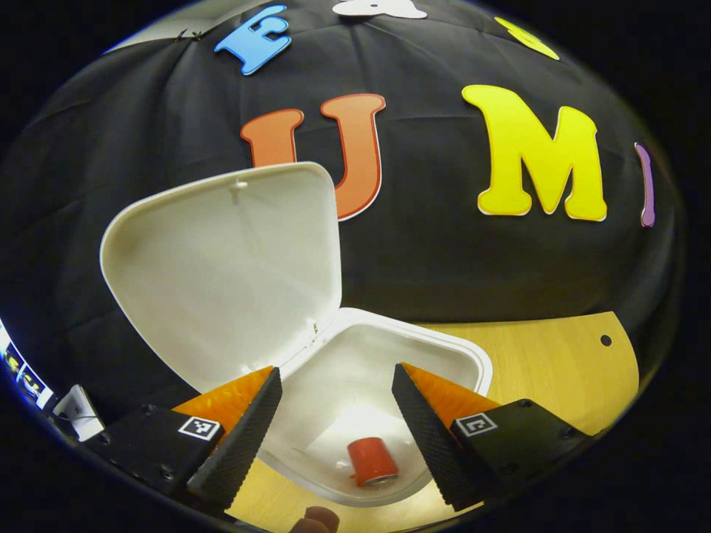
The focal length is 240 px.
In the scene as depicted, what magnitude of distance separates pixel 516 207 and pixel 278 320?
0.43m

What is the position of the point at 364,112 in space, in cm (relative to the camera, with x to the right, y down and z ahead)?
(2.1, -32.2, 35.2)

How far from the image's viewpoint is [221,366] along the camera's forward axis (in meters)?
0.15

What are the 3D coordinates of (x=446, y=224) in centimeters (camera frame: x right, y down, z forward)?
(16.5, -8.6, 40.2)

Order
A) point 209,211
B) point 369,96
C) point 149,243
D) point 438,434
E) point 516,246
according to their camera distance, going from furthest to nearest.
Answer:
point 516,246
point 369,96
point 209,211
point 149,243
point 438,434

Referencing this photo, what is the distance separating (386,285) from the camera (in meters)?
0.50

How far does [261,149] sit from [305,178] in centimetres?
36.4

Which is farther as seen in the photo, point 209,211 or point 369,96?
point 369,96

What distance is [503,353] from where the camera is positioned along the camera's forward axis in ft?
1.46

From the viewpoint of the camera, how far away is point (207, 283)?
134mm

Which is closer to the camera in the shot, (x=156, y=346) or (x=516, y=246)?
(x=156, y=346)

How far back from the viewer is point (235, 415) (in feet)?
0.24

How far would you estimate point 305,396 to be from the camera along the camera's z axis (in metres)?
0.24

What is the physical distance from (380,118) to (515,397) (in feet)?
2.17

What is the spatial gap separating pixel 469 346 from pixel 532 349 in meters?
0.42

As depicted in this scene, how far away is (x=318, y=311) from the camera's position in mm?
242

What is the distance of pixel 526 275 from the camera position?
1.328ft

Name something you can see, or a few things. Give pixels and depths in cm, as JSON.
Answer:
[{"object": "bin", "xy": [461, 354], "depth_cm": 19.7}]
